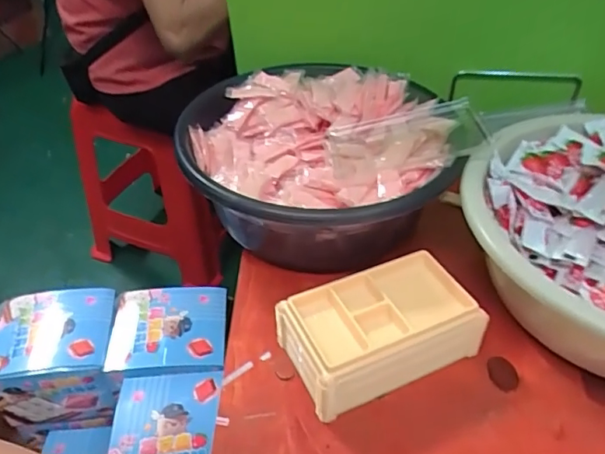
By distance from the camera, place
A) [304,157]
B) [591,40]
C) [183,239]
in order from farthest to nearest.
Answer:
[183,239] → [591,40] → [304,157]

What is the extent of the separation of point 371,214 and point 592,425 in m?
0.218

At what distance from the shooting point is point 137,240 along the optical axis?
134.3 cm

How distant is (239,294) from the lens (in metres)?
0.457

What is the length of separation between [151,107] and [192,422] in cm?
62.5

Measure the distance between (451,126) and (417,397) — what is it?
249 millimetres

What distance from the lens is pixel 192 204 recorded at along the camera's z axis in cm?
119.1

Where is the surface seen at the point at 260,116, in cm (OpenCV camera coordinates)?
(-4.1, -11.0, 51.4)

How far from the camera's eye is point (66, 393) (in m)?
0.749

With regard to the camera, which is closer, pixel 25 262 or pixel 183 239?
pixel 183 239

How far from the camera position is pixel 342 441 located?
0.361 meters

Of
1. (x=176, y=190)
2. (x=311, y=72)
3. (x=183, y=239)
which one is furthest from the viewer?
(x=183, y=239)

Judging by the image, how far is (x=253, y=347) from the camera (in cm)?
42.3

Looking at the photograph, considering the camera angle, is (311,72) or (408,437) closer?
(408,437)

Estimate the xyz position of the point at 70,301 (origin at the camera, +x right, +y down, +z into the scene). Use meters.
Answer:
(-0.358, 0.115, 0.797)

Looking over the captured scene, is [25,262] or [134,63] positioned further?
[25,262]

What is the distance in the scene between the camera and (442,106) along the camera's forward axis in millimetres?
497

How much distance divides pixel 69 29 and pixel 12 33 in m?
1.571

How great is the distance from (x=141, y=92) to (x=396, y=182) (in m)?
0.697

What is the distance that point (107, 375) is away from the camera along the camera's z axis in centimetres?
73.0

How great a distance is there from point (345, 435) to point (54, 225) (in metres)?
1.279

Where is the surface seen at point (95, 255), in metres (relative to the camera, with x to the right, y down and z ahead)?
(-0.567, 0.078, 1.410)

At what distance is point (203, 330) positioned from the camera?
0.759m
